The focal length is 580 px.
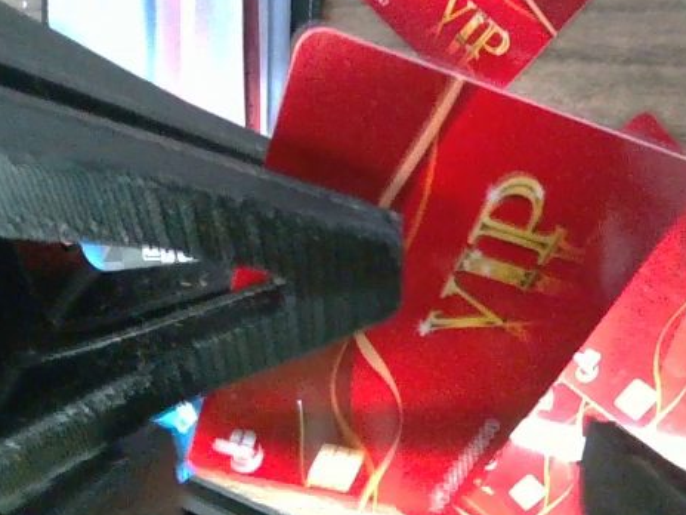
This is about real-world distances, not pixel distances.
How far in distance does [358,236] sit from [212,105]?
16.8cm

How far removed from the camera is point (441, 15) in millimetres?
194

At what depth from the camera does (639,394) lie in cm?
17.7

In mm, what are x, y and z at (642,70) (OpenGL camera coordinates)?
(90, 56, -166)

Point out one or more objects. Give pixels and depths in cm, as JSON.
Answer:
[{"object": "glossy red rectangular plastic card", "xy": [491, 262], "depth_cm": 8.1}]

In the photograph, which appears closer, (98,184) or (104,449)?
(98,184)

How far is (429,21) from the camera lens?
0.20 metres

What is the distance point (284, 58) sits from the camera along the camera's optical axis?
8.46 inches

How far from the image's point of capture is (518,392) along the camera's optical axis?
0.10 meters

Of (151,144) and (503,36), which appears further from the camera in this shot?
(503,36)

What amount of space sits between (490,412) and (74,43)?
0.283ft

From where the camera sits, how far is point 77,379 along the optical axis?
0.08m

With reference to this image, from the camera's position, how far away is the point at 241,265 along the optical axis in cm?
7.1

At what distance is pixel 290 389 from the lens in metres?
0.10

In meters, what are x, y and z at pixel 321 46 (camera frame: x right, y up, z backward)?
(-0.002, 0.024, -0.064)

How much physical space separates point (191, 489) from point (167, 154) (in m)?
0.26

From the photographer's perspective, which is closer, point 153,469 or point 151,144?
point 151,144

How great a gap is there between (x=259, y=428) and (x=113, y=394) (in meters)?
0.03
